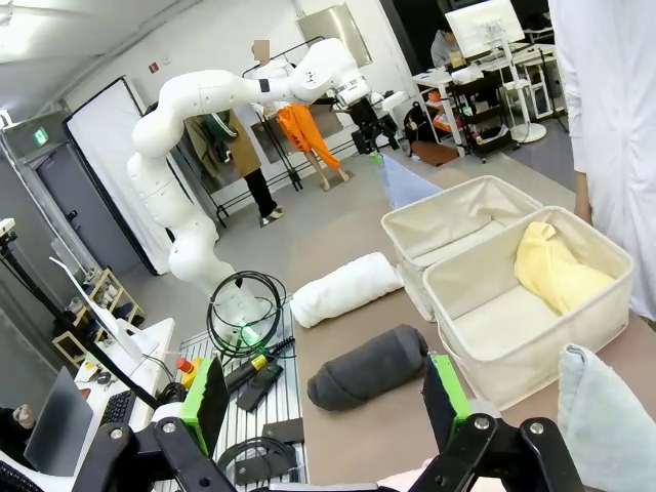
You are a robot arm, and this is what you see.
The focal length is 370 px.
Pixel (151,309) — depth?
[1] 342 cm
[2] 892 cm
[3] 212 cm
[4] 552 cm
[1]
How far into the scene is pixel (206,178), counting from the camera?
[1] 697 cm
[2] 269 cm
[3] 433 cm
[3]
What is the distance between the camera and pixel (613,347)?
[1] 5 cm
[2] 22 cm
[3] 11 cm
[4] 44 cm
[4]
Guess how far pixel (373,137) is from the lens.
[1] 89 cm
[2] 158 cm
[1]
